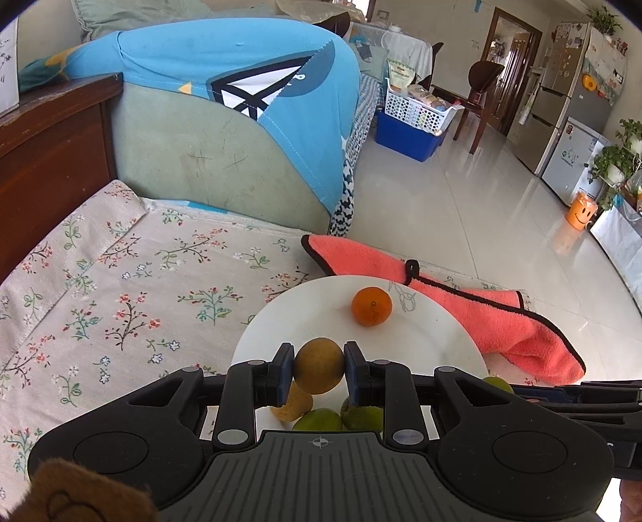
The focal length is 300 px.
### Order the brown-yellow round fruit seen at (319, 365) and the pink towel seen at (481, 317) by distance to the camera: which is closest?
the brown-yellow round fruit

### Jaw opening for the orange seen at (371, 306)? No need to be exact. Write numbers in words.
three centimetres

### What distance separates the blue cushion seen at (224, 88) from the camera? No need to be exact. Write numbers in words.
twenty-six centimetres

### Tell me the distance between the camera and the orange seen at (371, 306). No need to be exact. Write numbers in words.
twenty-four centimetres

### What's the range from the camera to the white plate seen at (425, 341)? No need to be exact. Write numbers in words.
twenty-four centimetres

